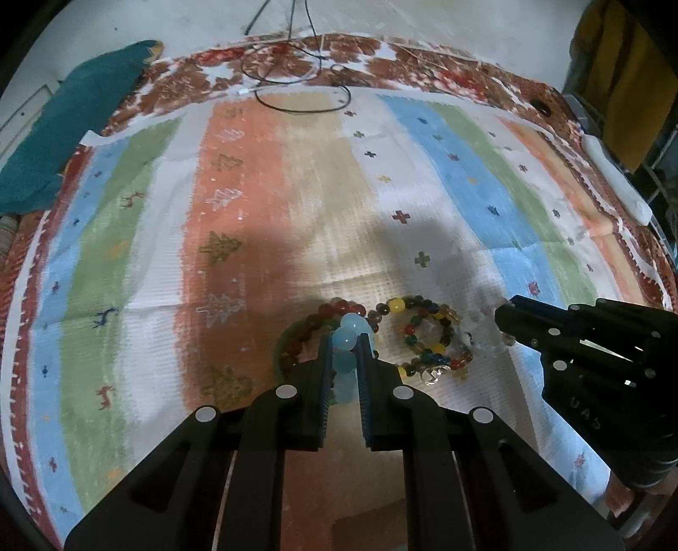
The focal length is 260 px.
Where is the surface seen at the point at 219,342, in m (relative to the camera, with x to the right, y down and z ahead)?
(-0.098, 0.049, 0.185)

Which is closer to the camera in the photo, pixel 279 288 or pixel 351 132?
pixel 279 288

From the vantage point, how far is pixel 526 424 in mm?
170

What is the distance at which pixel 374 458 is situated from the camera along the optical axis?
159 millimetres

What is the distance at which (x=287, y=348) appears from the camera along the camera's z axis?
0.627 feet

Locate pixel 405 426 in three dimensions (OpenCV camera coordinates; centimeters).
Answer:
(1.8, 4.2, 6.5)

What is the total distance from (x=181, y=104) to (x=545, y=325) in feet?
2.097

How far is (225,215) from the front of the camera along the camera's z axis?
0.245m

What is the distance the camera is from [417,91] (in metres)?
0.472

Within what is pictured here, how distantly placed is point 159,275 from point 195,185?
0.124 meters

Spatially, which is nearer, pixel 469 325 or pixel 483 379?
pixel 483 379

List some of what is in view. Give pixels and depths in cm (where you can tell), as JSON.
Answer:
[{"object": "dark red bead bracelet", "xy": [339, 305]}, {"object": "light blue bead bracelet", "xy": [344, 362]}, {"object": "teal cloth", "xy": [71, 123]}, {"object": "striped cloth", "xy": [296, 190], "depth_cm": 27.2}]

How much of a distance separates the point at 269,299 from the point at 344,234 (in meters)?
0.096

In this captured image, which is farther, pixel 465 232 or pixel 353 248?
pixel 465 232

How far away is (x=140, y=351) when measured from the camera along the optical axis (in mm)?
168

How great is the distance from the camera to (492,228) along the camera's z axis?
10.94 inches

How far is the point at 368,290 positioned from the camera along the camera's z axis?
0.225 m

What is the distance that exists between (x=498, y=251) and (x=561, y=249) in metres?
0.152
